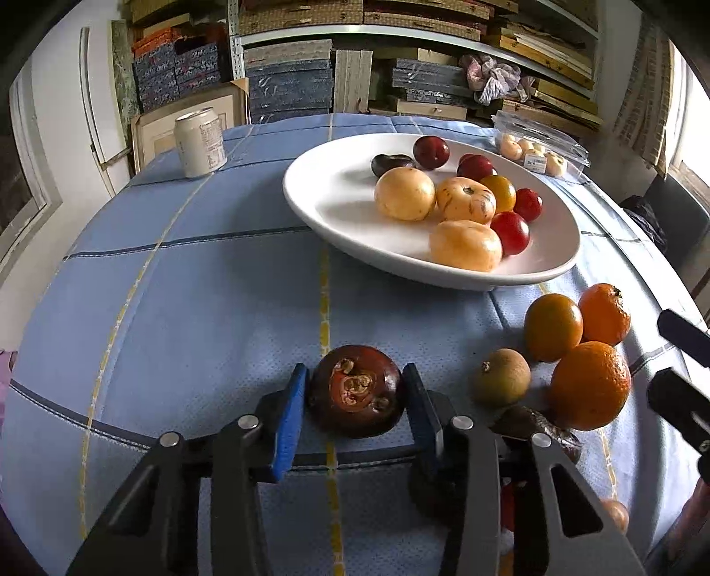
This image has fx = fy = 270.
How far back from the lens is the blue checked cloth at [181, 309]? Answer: 15.3 cm
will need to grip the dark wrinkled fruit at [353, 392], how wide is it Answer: 3.9 cm
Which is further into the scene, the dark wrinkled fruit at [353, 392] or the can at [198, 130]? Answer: The can
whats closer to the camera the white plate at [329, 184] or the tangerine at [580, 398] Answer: The tangerine
